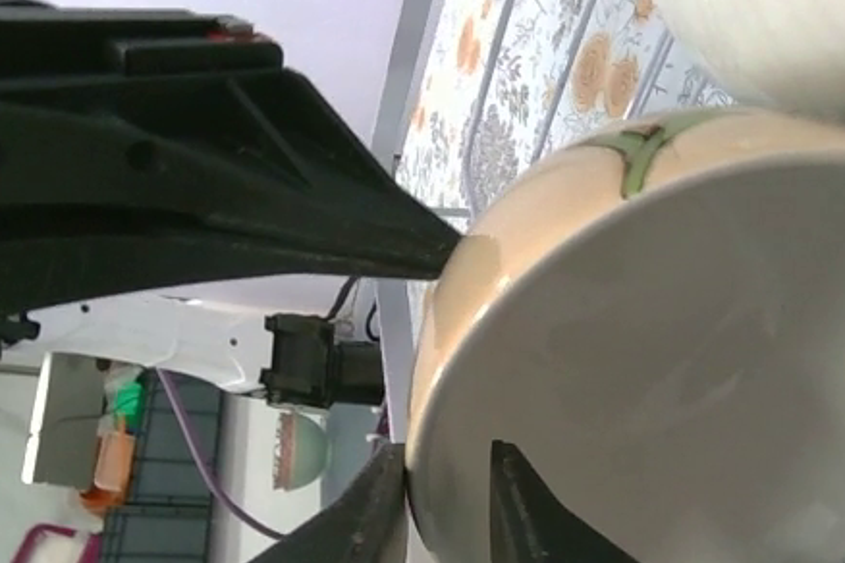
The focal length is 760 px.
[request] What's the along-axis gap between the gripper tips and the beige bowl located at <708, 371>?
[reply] 34 millimetres
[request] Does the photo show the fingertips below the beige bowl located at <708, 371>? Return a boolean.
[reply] true
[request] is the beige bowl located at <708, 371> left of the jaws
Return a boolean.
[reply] false
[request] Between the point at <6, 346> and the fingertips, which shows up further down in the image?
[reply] the fingertips
